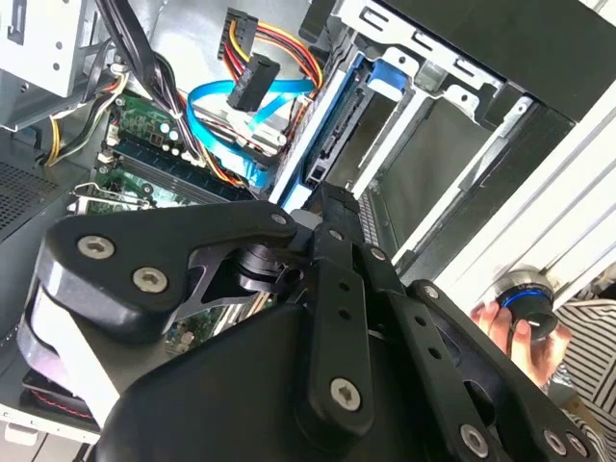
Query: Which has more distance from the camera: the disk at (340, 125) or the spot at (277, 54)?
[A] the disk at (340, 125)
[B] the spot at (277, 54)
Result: [B] the spot at (277, 54)
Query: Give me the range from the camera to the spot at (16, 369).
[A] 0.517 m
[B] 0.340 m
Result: [B] 0.340 m
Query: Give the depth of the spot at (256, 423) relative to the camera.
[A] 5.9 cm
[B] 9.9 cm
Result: [A] 5.9 cm
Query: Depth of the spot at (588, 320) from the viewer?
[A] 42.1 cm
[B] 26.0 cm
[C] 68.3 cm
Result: [C] 68.3 cm
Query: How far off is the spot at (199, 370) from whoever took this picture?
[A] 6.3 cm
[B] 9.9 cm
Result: [A] 6.3 cm
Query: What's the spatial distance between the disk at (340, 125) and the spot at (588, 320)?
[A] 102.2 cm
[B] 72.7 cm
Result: [B] 72.7 cm
